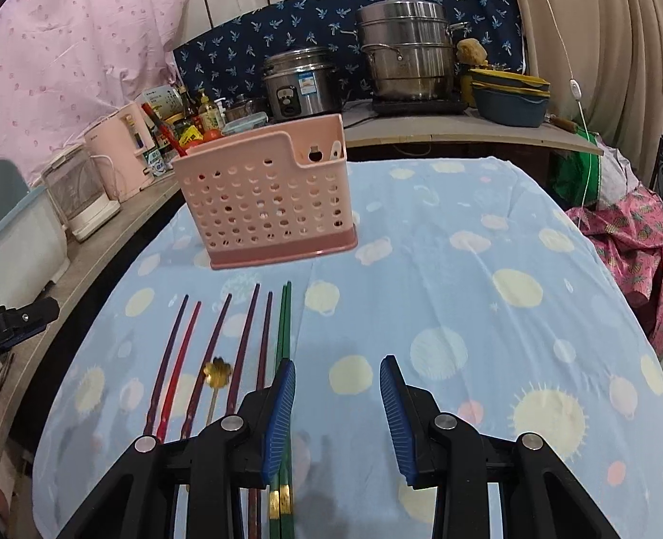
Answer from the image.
Depth comparison of the spot at (371, 516) and the spot at (318, 261): the farther is the spot at (318, 261).
The distance between the lens and the spot at (180, 148) is twenty-nine centimetres.
From the lens, the spot at (266, 169) is about twenty-eight centimetres away.
Relative to the camera, the spot at (325, 461) sits at a depth of seventeen centimetres.
Of the spot at (541, 401) and the spot at (407, 218), the camera is closer to the spot at (541, 401).
